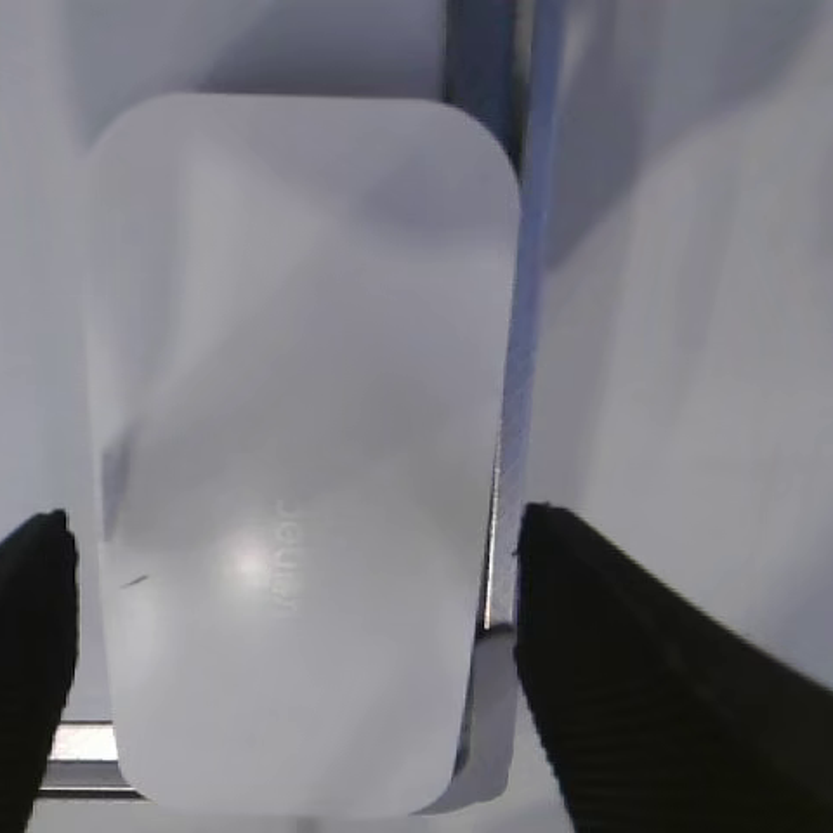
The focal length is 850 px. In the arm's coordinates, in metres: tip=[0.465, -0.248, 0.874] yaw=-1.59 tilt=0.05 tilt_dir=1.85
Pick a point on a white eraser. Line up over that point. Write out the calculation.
White eraser: pixel (297, 436)
Where the gripper would land: (295, 513)
Gap right in the picture ≈ 0.000 m
Gap up in the picture ≈ 0.013 m
Picture right, in the arm's axes = (cos(yaw), sin(yaw)) = (cos(-1.59), sin(-1.59)) = (-0.019, -1.000)
Picture up, in the arm's axes = (-sin(yaw), cos(yaw)) = (1.000, -0.019)
Move = gap right * picture right + gap up * picture up = 0.000 * (-0.019, -1.000) + 0.013 * (1.000, -0.019) = (0.013, 0.000) m
Goal = tip + move = (0.465, -0.248) + (0.013, 0.000) = (0.478, -0.248) m
Length of the move = sqrt(0.013^2 + 0.000^2) = 0.013 m
Already lined up (within 0.02 m)? 0.013 < 0.02, so yes
